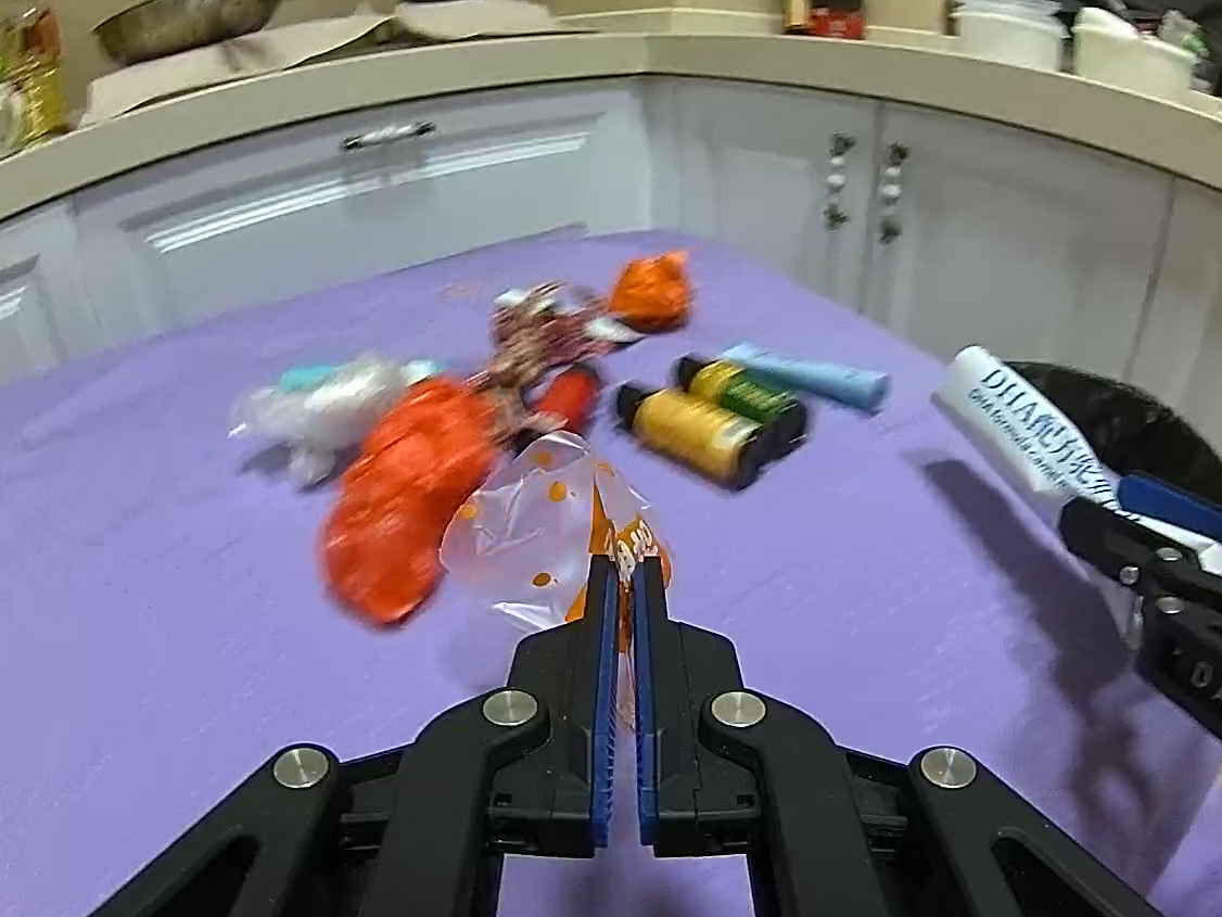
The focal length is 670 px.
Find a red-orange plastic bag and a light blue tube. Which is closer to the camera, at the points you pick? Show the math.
Red-orange plastic bag: pixel (652, 292), depth ≈ 36.5 cm
Light blue tube: pixel (863, 391), depth ≈ 29.8 cm
Comparison: 29.8 < 36.5
Answer: light blue tube
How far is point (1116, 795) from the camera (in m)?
0.133
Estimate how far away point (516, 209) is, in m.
0.906
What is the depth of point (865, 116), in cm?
69.1
